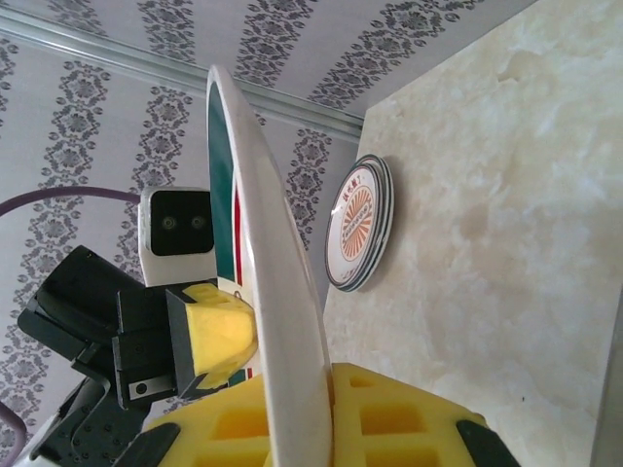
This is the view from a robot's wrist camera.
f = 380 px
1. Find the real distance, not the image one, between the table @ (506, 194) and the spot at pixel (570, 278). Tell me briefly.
Roughly 9.5 centimetres in a straight line.
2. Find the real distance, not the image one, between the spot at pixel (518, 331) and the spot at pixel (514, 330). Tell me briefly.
Roughly 0.4 centimetres in a straight line.
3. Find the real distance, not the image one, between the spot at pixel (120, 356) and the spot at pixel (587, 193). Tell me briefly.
Roughly 30.6 centimetres in a straight line.
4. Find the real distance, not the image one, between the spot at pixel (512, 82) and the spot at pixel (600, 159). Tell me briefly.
Roughly 12.8 centimetres in a straight line.
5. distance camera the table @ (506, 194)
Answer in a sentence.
Its depth is about 31.9 centimetres.
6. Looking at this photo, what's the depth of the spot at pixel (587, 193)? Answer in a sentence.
I'd estimate 25.0 centimetres.
